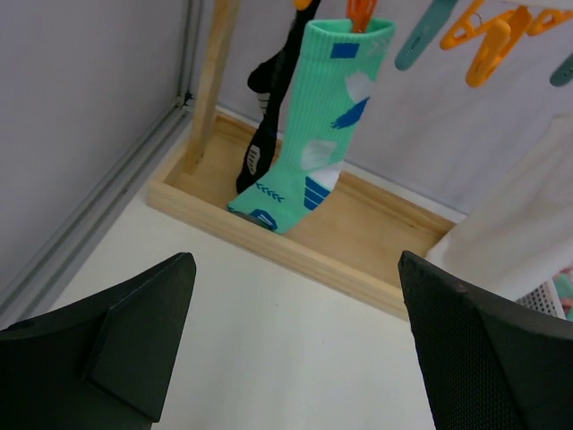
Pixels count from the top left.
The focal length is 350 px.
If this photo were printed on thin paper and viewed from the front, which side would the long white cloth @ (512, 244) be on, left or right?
right

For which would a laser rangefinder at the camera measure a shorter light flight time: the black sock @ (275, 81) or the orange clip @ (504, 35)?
the orange clip

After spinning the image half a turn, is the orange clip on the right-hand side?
no

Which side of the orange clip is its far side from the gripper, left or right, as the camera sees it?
right

